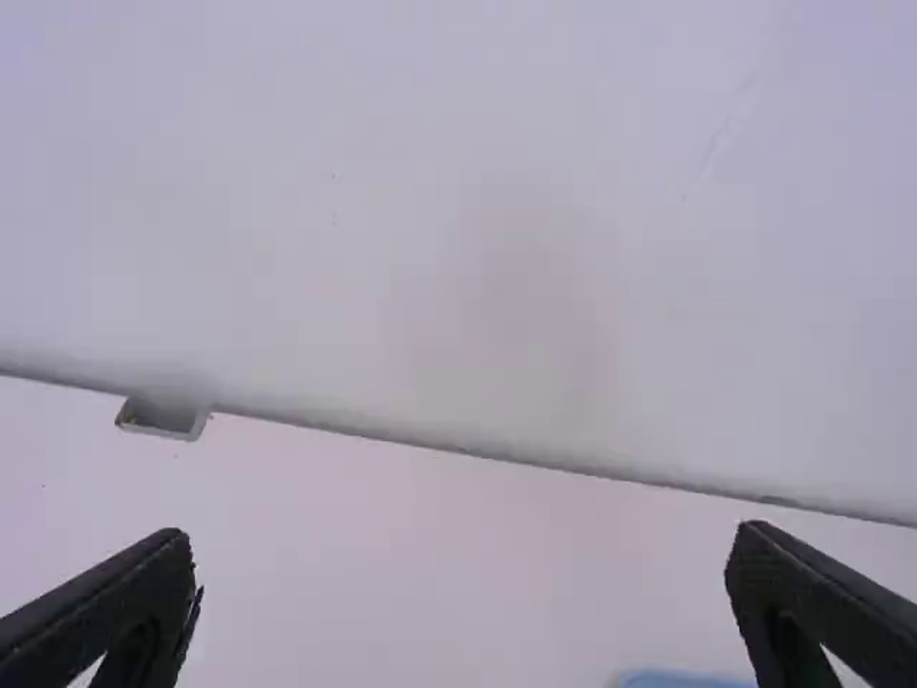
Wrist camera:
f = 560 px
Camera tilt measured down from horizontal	44 deg
